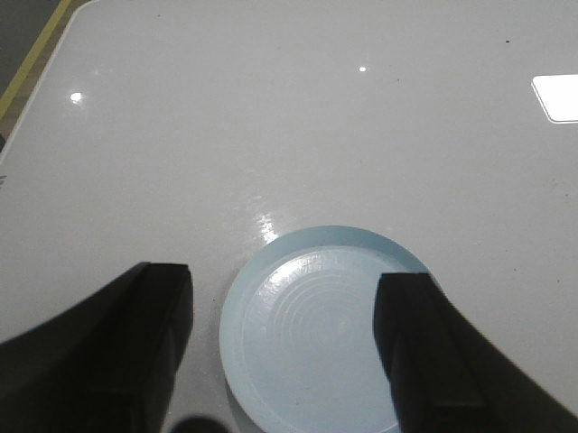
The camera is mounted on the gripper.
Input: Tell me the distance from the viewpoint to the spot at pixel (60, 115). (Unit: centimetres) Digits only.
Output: 55.5
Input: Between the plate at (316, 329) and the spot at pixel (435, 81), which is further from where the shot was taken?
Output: spot at pixel (435, 81)
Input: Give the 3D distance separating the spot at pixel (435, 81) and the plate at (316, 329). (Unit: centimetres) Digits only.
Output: 34.9
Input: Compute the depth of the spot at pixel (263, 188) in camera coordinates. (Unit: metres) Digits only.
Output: 0.461
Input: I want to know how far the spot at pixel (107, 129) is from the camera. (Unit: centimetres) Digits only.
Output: 53.4
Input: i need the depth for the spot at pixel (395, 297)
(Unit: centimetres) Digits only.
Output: 10.1
